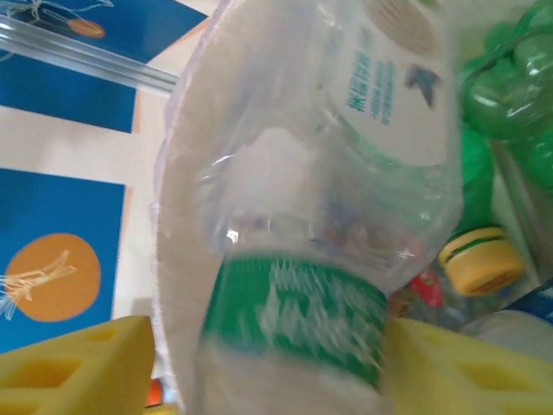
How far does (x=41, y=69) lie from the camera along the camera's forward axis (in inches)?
27.04

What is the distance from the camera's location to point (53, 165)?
703 mm

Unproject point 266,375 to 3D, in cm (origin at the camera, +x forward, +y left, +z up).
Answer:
(7.9, 0.2, -3.4)

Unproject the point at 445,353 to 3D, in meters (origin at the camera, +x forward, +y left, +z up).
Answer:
(0.074, -0.031, -0.027)

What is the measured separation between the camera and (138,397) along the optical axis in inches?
3.34

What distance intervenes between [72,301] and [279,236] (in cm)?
76.1

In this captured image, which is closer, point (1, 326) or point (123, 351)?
point (123, 351)

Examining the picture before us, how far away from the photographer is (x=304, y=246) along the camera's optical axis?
0.299ft

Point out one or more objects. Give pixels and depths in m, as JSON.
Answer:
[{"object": "green label", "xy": [291, 307], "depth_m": 0.083}]

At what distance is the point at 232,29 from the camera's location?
21.7cm

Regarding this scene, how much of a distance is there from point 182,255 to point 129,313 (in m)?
0.623

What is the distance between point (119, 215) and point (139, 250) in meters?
0.085

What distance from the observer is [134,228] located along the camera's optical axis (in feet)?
2.648

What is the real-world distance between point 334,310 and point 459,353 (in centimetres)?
2.4

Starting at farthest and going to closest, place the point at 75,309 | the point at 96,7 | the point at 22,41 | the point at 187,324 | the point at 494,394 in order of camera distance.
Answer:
the point at 75,309, the point at 22,41, the point at 96,7, the point at 187,324, the point at 494,394

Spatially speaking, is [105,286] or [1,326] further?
[105,286]

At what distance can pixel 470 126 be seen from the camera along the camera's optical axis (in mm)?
193

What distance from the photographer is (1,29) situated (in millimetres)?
626
